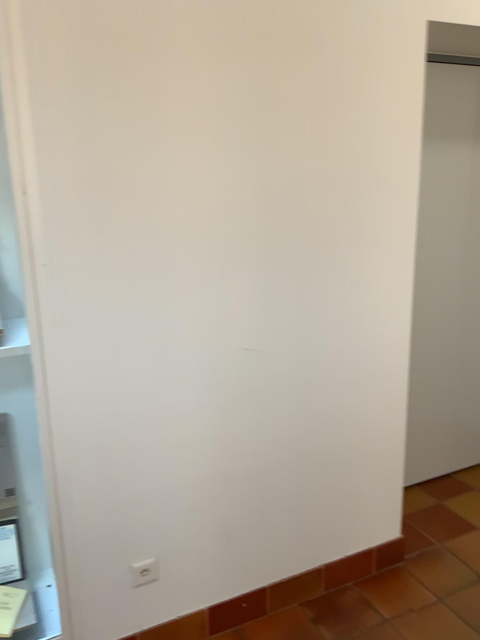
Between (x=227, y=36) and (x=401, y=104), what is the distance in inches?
27.3

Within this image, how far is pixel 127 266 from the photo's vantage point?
1.68 meters

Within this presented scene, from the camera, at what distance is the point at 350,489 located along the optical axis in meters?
2.30

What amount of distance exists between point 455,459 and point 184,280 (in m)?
2.15

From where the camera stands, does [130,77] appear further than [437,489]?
No

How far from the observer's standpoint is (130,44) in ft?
5.08

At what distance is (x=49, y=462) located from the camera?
5.61 feet

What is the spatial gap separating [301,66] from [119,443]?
4.30 ft

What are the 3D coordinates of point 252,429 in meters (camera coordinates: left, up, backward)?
(-0.04, -0.38, -2.02)

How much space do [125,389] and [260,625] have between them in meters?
1.05

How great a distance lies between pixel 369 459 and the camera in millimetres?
2303

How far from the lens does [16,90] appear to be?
57.0 inches

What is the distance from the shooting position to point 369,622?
2.13m

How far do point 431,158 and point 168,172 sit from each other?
1.54 meters

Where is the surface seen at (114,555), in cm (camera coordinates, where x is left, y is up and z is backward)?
(41, -76, -187)

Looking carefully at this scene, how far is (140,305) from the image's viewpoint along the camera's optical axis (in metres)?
1.73

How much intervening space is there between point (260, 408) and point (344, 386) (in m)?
0.36

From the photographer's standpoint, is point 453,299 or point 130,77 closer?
point 130,77

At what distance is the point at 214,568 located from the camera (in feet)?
6.83

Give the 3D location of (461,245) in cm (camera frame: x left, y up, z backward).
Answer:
(-109, 37, -282)

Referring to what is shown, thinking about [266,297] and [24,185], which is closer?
[24,185]

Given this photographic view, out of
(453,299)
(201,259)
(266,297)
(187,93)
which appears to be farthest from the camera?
(453,299)

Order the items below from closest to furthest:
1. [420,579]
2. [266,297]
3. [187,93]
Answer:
[187,93]
[266,297]
[420,579]
